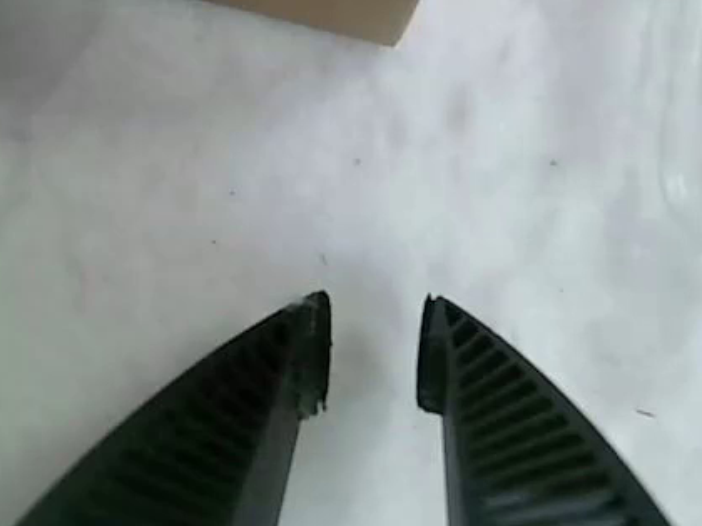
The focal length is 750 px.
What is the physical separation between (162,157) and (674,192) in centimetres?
12.6

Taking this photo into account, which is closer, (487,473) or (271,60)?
(487,473)

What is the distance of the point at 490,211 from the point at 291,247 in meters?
0.05

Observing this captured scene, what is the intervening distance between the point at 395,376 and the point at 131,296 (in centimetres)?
6.3

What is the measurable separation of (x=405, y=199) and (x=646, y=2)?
0.263ft

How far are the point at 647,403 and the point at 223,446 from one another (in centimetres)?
12.1

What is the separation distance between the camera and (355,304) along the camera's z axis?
17.8cm

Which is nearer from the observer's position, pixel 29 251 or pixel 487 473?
pixel 487 473

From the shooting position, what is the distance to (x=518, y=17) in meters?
0.18

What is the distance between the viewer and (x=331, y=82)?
0.586ft

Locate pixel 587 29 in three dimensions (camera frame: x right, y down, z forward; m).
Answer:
(0.059, -0.059, 0.186)

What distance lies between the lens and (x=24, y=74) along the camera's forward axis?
175mm

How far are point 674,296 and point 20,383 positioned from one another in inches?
6.08

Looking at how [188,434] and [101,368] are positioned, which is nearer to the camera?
[188,434]

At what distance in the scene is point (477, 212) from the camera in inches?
7.11

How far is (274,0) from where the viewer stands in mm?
159

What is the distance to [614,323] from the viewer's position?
7.11 inches

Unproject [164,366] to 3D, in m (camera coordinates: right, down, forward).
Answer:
(-0.042, 0.023, 0.173)

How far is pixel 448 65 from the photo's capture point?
0.18m

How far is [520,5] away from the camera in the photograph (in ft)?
0.61

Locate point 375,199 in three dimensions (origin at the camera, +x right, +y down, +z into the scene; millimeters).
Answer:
(6, -15, 179)
